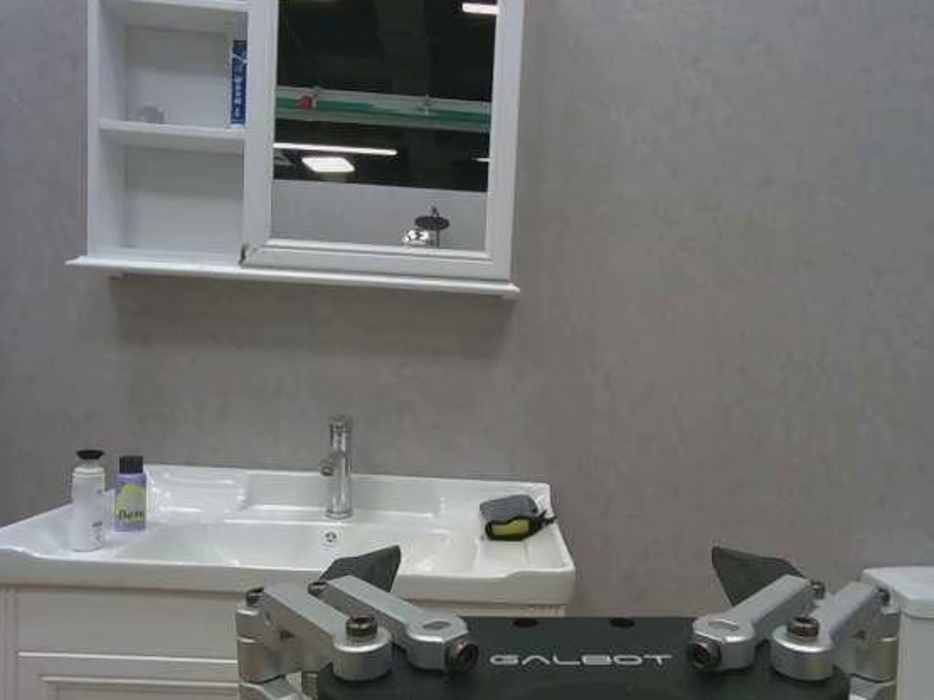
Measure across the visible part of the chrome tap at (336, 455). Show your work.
Physical span ≈ 19.3 cm
Edges: (336, 416), (336, 517)
Apparent span = 517 - 416 = 101 px
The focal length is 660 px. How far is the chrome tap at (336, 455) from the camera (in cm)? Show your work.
Distance = focal length × physical span / apparent span = 660 × 19.3 / 101 = 126.1 cm
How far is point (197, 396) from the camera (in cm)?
127.0
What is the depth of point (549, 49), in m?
1.246
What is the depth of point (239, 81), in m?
1.179
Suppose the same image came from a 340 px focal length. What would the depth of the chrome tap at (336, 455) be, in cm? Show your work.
Distance = focal length × physical span / apparent span = 340 × 19.3 / 101 = 65.0 cm
